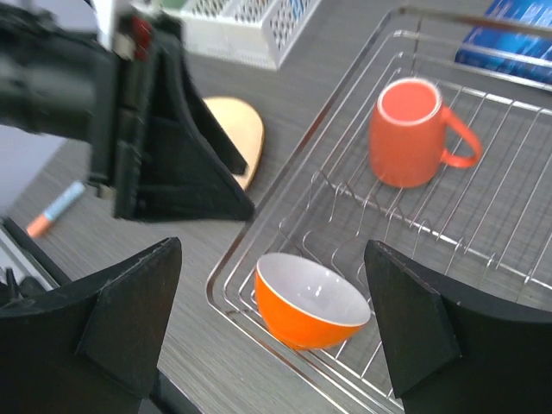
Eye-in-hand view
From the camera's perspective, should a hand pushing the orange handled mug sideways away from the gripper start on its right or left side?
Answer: Left.
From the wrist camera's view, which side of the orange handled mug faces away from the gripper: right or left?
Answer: Right.
